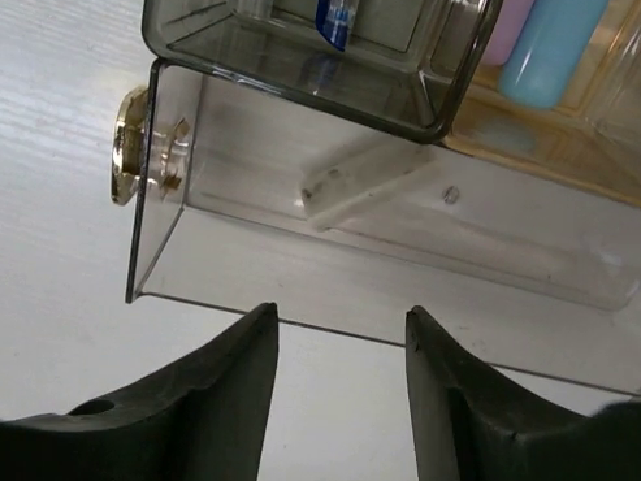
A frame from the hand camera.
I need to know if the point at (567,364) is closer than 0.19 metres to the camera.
no

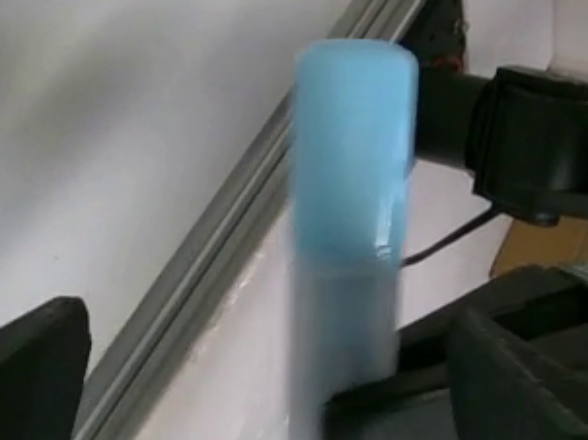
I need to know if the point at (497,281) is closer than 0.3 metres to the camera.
yes

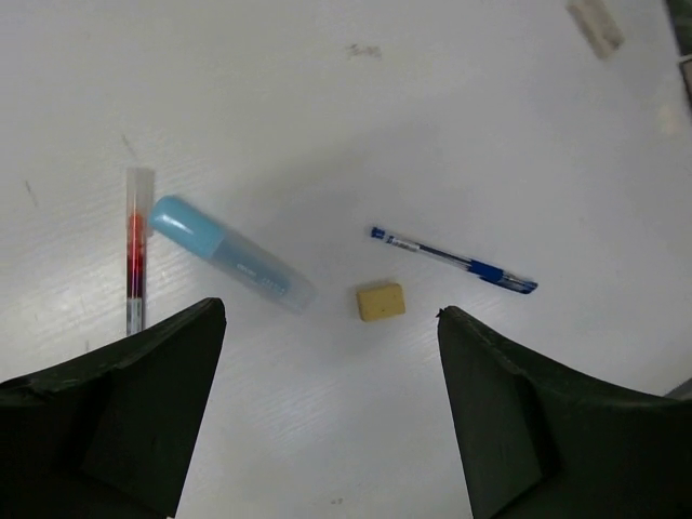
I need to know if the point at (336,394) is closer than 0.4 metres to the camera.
yes

